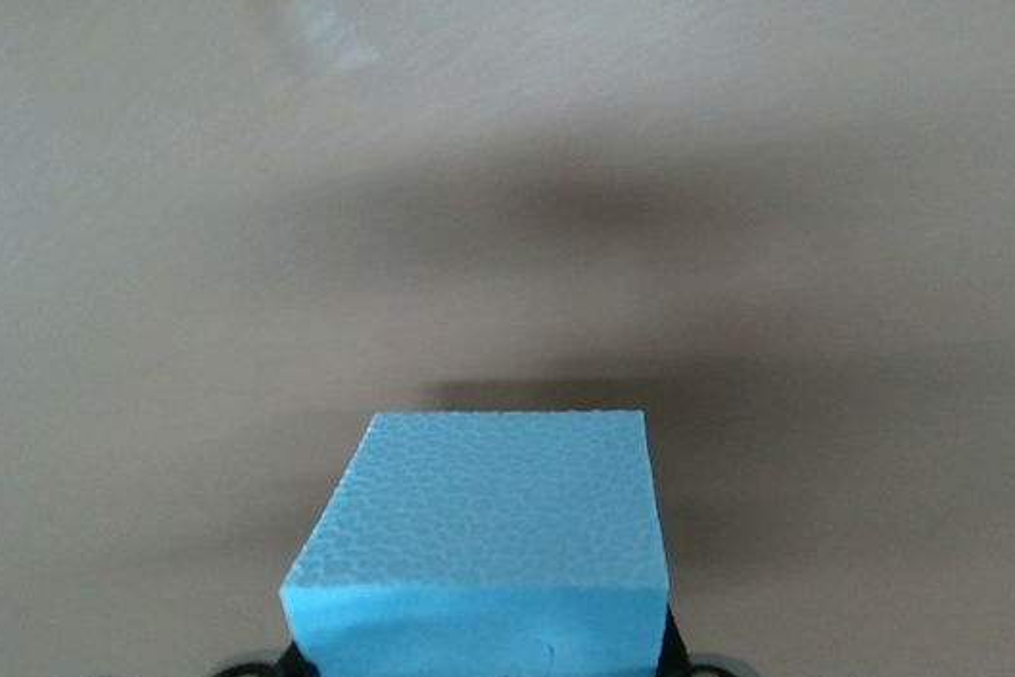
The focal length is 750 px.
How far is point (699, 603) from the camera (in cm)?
21.5
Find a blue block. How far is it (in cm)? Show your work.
Pixel: (474, 591)
Edge pixels: (283, 597), (666, 597)
Span in the image = 666 − 283 = 383 px
True span ≈ 5.9 cm
Distance from the camera = focal length × true span / span in the image = 750 × 5.9 / 383 = 11.6 cm
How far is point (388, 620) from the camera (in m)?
0.12
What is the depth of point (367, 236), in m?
0.18
